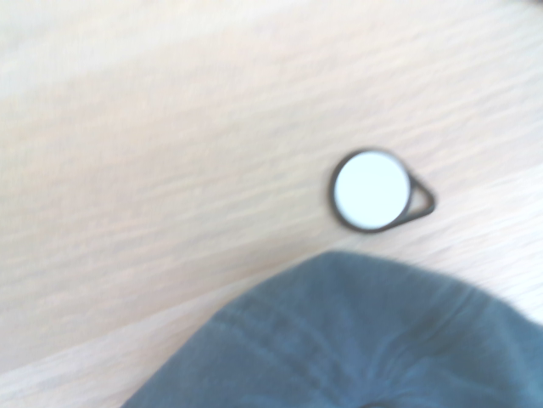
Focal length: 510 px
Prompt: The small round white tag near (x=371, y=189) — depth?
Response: 0.209 metres.

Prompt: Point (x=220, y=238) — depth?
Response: 0.207 metres.

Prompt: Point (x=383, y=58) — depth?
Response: 0.215 metres.

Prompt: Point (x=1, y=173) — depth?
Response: 0.201 metres.

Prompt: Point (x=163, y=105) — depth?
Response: 0.207 metres.

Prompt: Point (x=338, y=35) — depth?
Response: 0.214 metres.

